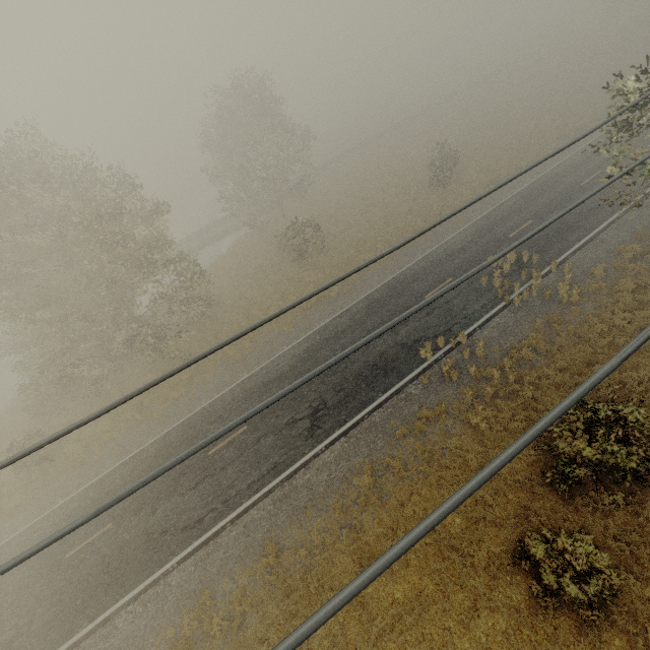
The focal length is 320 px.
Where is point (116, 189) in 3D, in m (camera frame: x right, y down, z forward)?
(-12.49, -8.12, 19.45)

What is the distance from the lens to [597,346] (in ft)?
46.7

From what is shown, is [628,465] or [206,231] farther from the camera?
[206,231]

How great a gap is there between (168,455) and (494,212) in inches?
1053

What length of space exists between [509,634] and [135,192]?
24.6 metres

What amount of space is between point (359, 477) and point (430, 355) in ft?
21.4

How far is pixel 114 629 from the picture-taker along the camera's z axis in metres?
12.2

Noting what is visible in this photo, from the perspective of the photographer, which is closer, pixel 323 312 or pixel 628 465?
pixel 628 465

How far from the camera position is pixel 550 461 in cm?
1160

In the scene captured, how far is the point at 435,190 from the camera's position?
99.4 ft

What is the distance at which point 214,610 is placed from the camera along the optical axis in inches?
456

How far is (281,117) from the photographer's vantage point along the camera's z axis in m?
29.2

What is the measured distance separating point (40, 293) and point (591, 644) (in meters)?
27.7

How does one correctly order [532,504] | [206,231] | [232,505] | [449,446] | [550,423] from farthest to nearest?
[206,231], [232,505], [449,446], [532,504], [550,423]

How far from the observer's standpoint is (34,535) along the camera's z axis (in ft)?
53.9

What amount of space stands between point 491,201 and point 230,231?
3059cm

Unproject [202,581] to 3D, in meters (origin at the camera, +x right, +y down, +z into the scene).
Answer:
(-4.68, 9.81, 12.43)

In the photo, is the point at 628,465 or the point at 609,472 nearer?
the point at 628,465

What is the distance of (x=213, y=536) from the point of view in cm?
1346

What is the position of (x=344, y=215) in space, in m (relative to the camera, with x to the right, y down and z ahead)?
(1.99, -10.95, 32.59)

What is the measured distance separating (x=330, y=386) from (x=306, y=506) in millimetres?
5732

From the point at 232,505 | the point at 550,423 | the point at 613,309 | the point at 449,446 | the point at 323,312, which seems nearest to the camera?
the point at 550,423
